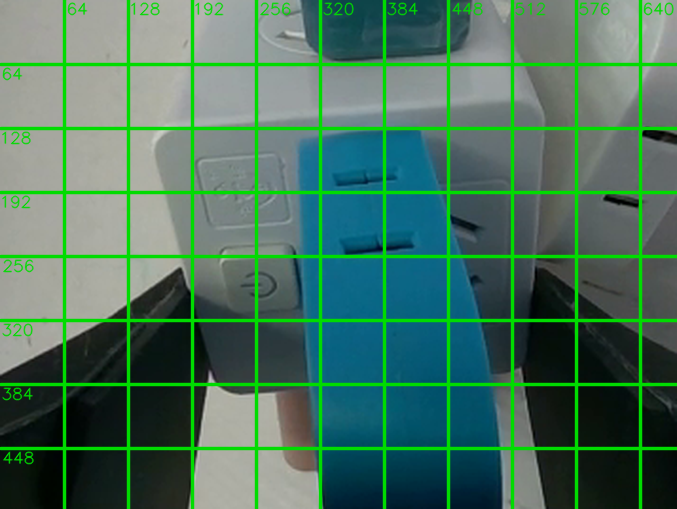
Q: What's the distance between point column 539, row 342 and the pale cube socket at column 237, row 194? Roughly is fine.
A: 6 cm
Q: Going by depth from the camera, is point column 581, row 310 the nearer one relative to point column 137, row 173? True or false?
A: true
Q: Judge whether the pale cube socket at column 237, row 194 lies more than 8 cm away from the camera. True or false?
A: true
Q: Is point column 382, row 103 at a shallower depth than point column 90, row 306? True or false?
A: true
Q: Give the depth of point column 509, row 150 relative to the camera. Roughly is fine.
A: Estimated at 11 cm.
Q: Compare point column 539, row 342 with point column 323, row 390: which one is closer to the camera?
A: Should be point column 323, row 390.
